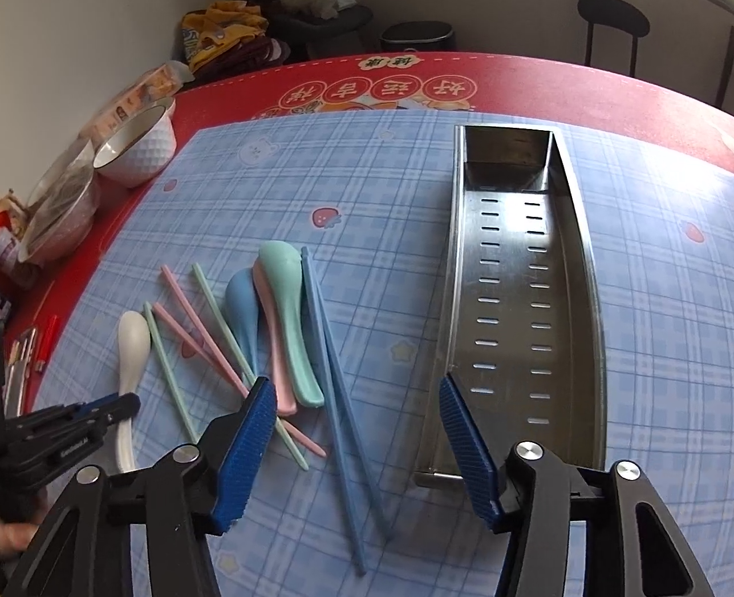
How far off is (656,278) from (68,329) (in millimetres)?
616

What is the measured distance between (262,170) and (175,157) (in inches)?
8.19

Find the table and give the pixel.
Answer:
(675, 321)

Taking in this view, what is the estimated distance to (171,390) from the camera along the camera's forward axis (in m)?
0.245

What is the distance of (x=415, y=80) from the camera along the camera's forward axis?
0.416 m

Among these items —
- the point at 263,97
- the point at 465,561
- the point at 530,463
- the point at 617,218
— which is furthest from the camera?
the point at 263,97

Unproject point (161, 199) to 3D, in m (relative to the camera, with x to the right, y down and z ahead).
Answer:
(-0.273, -0.133, 0.401)

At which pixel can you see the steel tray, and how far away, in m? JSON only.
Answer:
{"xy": [527, 286], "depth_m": 0.230}

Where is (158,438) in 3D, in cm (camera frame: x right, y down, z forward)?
(-16.4, 11.1, 22.8)

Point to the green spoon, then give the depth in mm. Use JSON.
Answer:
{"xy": [287, 309], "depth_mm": 246}

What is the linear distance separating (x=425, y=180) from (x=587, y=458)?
0.258 m

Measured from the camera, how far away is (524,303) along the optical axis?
22.4cm

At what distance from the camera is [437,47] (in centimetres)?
84.0

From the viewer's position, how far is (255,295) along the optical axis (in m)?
0.257

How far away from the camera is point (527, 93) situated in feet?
1.174

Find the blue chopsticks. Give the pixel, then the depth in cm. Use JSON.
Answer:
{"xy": [339, 395], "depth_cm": 21.9}

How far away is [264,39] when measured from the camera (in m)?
0.703

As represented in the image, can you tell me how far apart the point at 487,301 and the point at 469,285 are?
0.060ft

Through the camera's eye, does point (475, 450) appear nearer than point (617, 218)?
Yes

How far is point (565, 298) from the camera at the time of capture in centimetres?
21.8
